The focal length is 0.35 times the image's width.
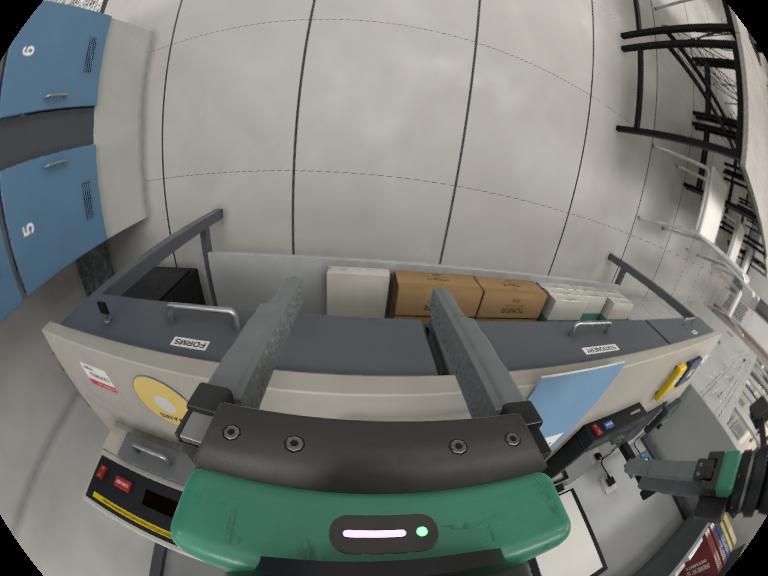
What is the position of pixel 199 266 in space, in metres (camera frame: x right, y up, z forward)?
(-0.859, 0.100, 1.046)

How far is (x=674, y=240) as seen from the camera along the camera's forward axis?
3.902ft

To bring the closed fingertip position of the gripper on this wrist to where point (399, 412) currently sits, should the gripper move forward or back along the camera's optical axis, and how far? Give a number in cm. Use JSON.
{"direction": "forward", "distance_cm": 11.9}

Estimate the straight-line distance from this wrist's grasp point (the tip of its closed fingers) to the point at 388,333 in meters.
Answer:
0.213

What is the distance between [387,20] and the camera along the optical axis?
629mm

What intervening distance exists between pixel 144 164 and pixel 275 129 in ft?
2.202

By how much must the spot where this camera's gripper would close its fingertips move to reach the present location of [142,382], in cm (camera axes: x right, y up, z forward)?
(-31.6, -12.3, 7.5)

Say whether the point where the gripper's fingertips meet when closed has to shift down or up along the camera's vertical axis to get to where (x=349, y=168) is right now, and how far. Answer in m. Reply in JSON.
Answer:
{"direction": "up", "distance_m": 0.445}

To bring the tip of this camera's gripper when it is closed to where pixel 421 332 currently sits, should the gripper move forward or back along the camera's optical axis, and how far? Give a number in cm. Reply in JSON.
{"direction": "forward", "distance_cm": 21.4}

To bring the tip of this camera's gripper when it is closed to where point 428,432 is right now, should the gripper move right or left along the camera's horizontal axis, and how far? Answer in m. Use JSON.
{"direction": "right", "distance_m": 0.021}

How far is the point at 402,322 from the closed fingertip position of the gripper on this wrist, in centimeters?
23.8

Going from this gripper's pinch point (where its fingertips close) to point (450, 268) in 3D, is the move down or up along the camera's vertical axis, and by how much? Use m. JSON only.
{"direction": "up", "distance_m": 0.076}

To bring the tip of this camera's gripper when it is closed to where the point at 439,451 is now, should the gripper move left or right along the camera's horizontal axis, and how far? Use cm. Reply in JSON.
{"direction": "right", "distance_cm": 2.3}

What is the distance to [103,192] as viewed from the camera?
1.863 feet

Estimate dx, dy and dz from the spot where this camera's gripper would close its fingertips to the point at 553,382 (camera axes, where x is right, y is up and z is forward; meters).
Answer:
(0.234, -0.120, 0.123)

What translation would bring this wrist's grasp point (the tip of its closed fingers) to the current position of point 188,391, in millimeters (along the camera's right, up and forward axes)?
(-231, -123, 85)

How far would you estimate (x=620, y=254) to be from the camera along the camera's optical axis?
47.50 inches

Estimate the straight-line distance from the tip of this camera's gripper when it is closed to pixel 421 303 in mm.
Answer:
739

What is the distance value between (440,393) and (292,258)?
763 mm

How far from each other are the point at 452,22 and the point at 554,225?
3.304ft
